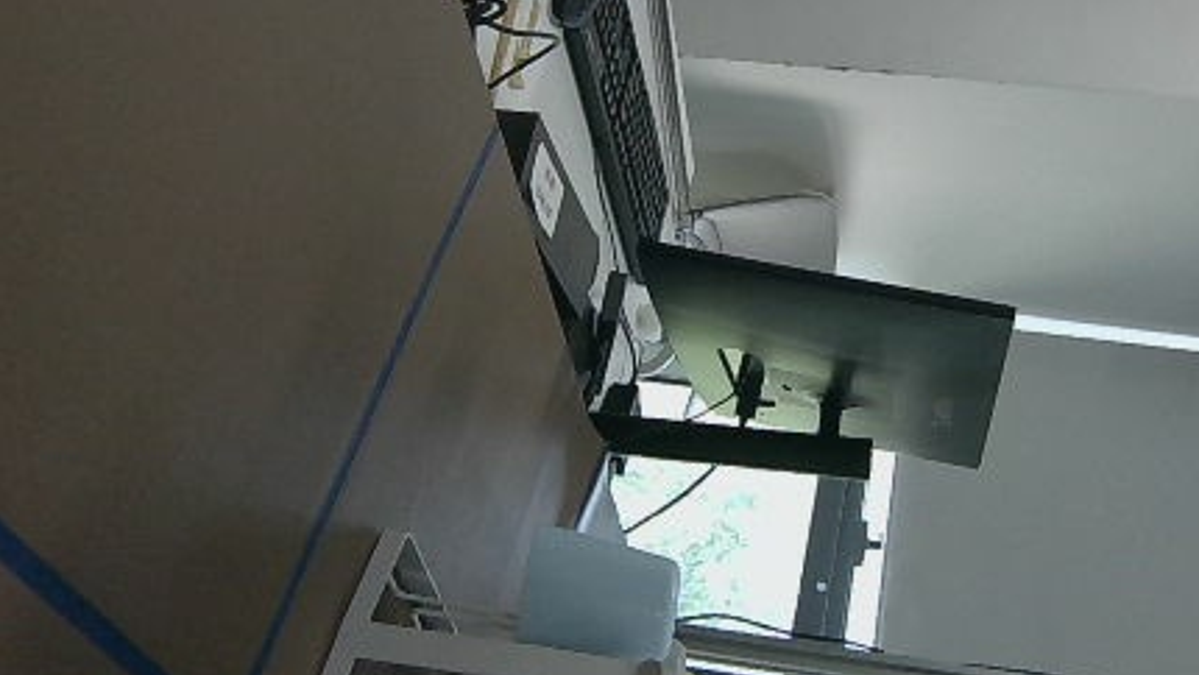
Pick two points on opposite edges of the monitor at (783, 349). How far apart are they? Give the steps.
Real span ≈ 31.5 cm
Edge pixels: (661, 327), (996, 388)
Span in the image = √((996 − 661)² + (388 − 327)²) = 341 px
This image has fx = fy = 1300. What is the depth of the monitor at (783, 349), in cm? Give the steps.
Distance = focal length × real span / span in the image = 1300 × 31.5 / 341 = 120.1 cm
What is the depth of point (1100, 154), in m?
2.50
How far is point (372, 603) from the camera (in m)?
0.68
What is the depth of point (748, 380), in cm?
130.4
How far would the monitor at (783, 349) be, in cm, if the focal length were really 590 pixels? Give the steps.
Distance = focal length × real span / span in the image = 590 × 31.5 / 341 = 54.5 cm
